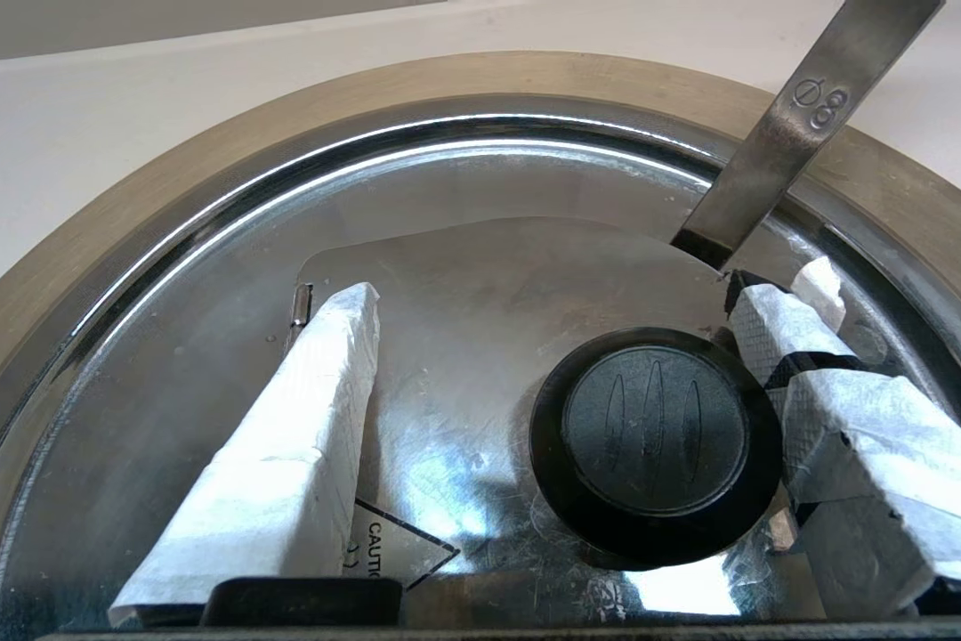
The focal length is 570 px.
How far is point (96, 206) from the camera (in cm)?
16.4
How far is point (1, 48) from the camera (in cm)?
19.9
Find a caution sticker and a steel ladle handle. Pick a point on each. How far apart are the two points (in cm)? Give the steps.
Caution sticker: pixel (395, 553), depth: about 10.3 cm
Steel ladle handle: pixel (874, 28), depth: about 11.4 cm
Difference across the image: about 13.8 cm
Depth difference = 11.4 - 10.3 = 1.1 cm
Total distance = sqrt(difference across the image^2 + depth difference^2) = sqrt(13.8^2 + 1.1^2) = 13.8 cm
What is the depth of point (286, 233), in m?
0.149
